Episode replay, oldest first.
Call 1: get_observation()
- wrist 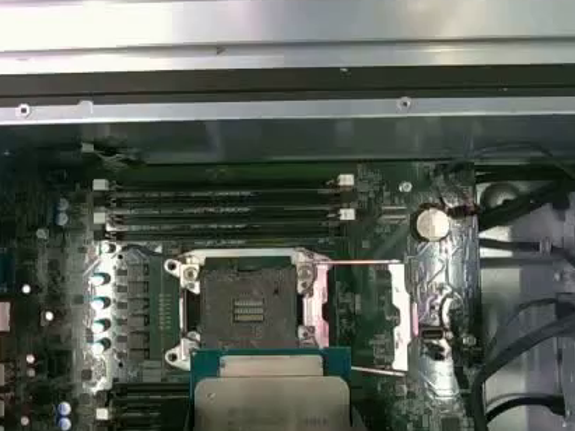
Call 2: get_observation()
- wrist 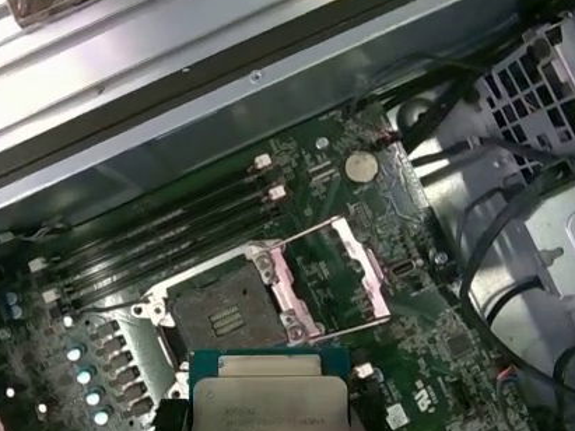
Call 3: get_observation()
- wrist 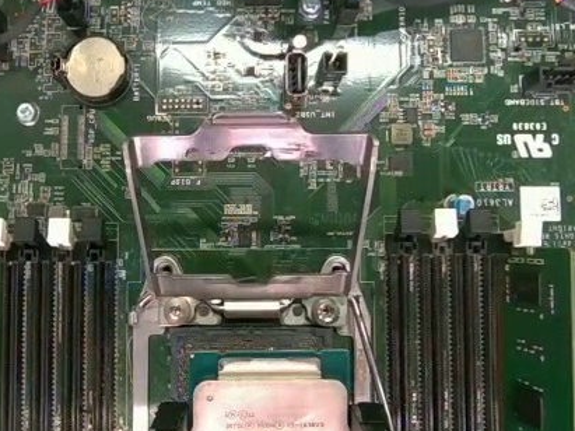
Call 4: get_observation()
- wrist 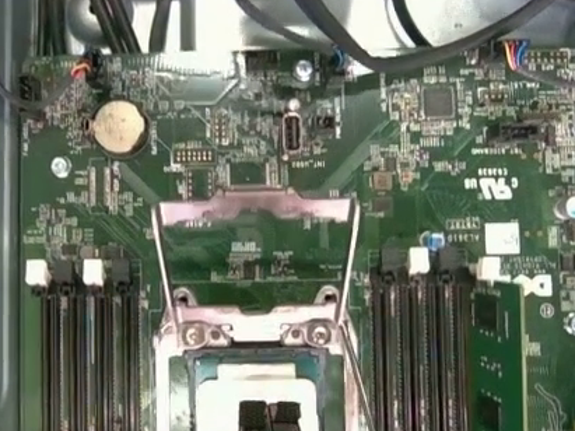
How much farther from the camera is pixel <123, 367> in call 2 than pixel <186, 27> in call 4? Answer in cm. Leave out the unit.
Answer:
10.1
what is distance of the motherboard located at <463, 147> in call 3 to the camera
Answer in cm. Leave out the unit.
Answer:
18.7
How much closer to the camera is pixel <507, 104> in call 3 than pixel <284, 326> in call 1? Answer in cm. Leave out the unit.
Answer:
15.0
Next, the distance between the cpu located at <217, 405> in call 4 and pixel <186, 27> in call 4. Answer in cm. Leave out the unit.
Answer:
15.1
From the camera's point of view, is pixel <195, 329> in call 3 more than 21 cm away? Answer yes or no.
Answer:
No.
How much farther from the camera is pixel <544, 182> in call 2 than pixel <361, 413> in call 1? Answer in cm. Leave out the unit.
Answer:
13.6
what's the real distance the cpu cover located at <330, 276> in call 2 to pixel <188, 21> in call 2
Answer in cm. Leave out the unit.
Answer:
19.5
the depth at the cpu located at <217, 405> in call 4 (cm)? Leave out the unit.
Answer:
20.0
